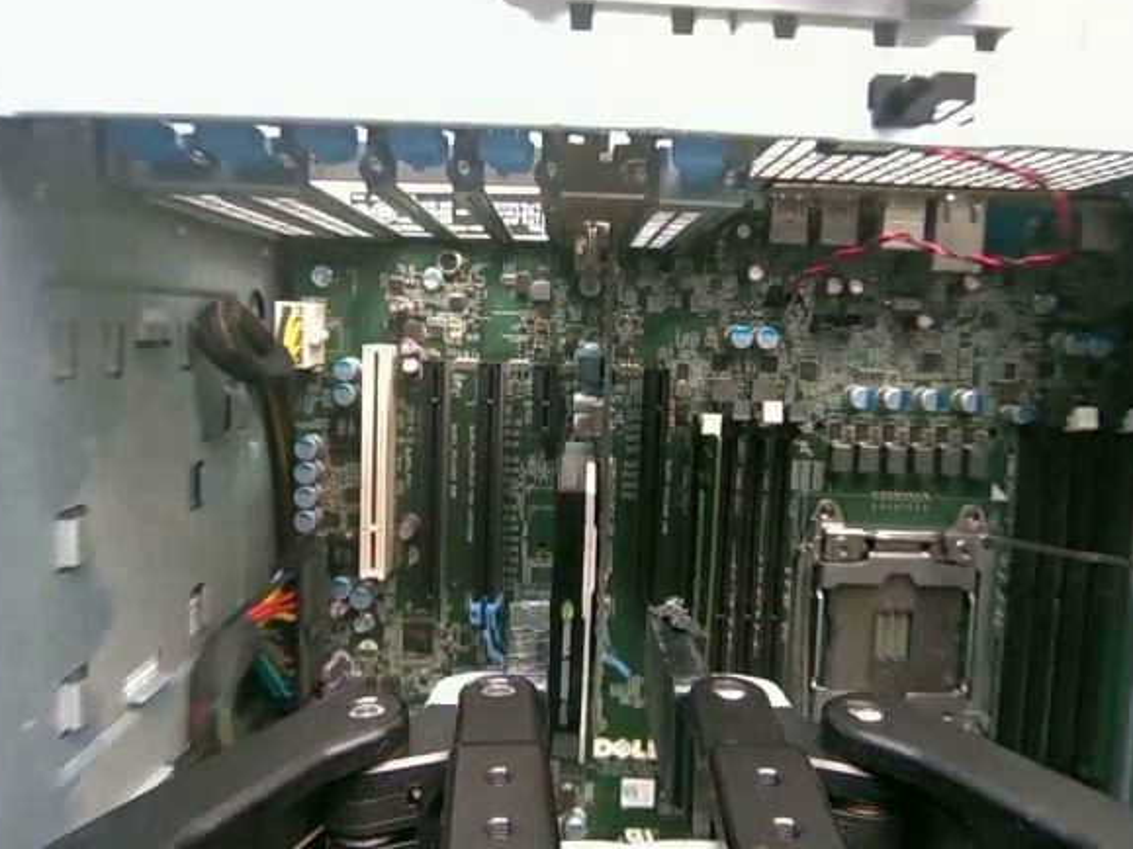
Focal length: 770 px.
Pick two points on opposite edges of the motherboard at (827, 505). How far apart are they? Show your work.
Real span ≈ 29.5 cm
Edges: (328, 554), (1103, 479)
Span in pixels = √((1103 − 328)² + (554 − 479)²) = 779 px
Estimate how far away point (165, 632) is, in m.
0.218
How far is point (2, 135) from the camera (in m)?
0.148
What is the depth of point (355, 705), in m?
0.100
